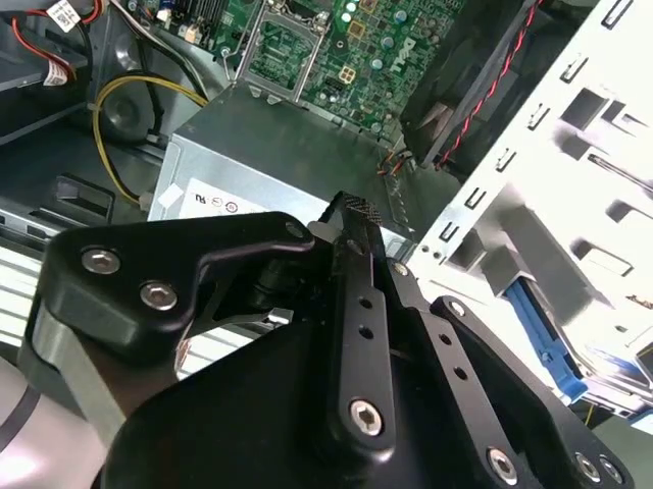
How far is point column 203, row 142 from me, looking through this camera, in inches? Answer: 8.2 inches
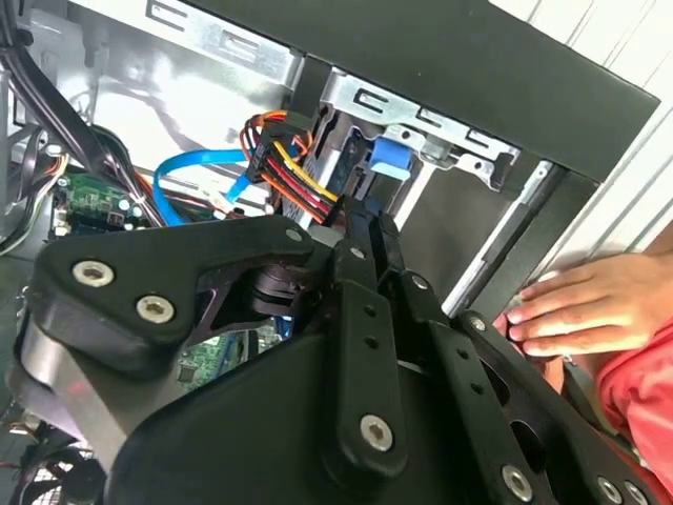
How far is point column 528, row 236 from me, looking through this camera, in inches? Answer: 7.2 inches
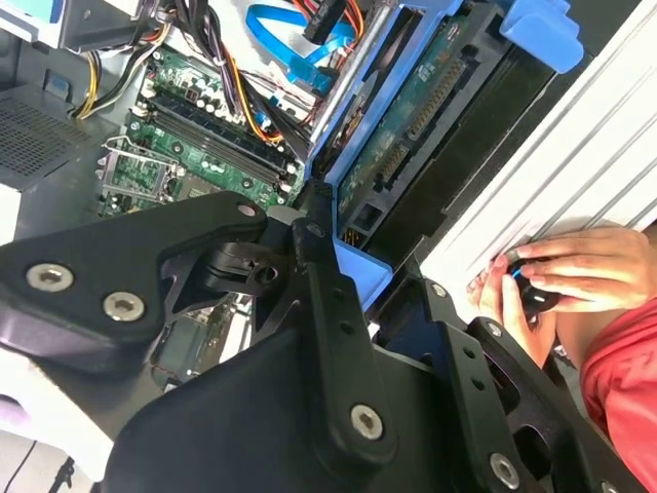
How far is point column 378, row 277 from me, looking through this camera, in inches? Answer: 5.2 inches
